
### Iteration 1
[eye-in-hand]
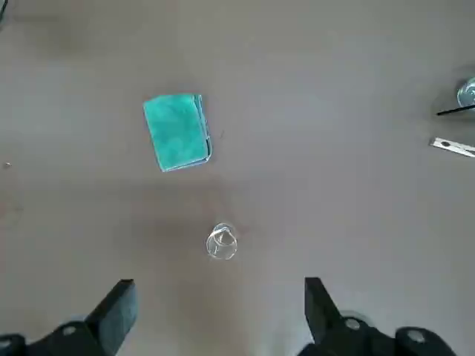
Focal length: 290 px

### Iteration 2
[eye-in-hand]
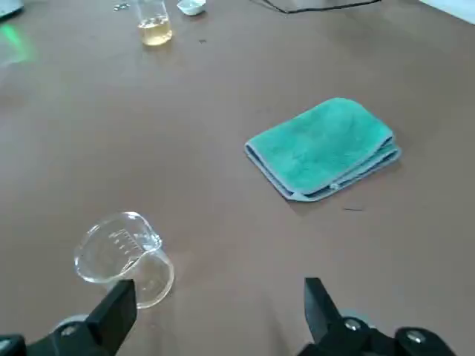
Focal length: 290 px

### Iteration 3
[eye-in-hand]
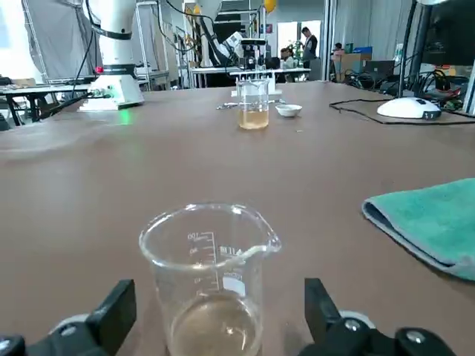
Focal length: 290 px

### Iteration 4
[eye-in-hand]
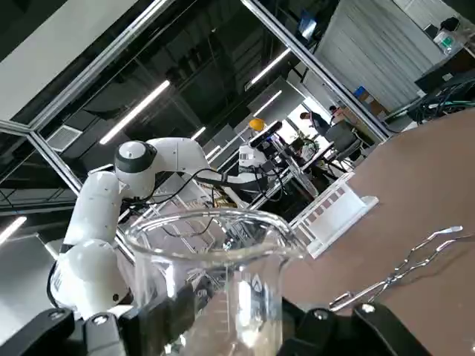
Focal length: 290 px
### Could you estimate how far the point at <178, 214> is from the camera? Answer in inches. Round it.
6 inches

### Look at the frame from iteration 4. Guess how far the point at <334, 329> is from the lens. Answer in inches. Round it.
4 inches

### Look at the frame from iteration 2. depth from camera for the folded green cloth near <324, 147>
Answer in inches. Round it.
13 inches

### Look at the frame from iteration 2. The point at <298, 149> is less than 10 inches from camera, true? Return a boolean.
false

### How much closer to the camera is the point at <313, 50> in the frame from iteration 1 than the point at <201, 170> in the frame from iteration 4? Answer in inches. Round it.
9 inches

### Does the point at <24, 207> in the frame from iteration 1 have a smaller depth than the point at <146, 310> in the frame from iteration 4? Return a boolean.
false

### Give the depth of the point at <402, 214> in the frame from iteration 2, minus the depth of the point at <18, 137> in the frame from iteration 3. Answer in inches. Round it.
-16 inches

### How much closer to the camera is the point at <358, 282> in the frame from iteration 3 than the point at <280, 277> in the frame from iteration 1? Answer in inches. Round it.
17 inches

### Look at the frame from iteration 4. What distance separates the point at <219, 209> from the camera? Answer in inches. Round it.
6 inches

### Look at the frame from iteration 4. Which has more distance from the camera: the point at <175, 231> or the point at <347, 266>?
the point at <347, 266>

